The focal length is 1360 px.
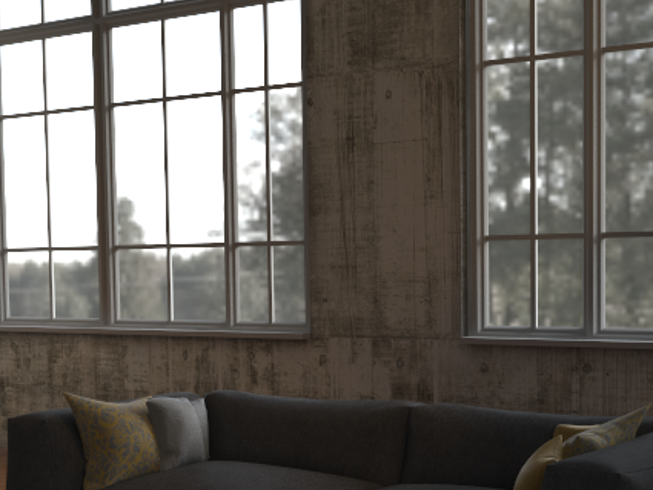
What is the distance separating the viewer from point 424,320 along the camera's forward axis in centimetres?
842

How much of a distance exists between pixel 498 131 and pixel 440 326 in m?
1.22

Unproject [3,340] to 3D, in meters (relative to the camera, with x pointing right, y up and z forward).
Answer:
(-2.55, -0.75, 10.67)

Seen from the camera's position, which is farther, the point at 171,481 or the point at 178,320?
the point at 178,320

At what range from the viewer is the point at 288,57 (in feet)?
29.9

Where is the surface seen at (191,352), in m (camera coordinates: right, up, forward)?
(-0.95, -0.76, 9.53)

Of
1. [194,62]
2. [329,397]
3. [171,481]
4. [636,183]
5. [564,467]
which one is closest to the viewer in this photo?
[564,467]

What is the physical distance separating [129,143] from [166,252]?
2.84 feet

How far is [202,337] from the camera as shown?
9477 millimetres

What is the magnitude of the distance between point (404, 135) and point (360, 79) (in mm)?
498

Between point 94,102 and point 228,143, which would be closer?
point 228,143

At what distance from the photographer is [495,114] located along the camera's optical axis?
324 inches

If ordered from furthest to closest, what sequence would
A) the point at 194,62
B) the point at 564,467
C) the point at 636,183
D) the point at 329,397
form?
the point at 194,62 > the point at 329,397 > the point at 636,183 > the point at 564,467

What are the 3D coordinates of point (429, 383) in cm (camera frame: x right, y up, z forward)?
(64, -86, 840)

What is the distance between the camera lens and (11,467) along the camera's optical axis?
570cm

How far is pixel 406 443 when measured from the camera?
5.67 m

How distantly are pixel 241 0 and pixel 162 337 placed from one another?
240cm

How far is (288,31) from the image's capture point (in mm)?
9117

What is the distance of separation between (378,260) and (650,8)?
2223 millimetres

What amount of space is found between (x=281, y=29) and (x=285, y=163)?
88 centimetres

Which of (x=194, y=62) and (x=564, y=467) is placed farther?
(x=194, y=62)

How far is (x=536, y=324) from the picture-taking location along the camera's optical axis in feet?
26.4

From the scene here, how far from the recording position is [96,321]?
10158 millimetres
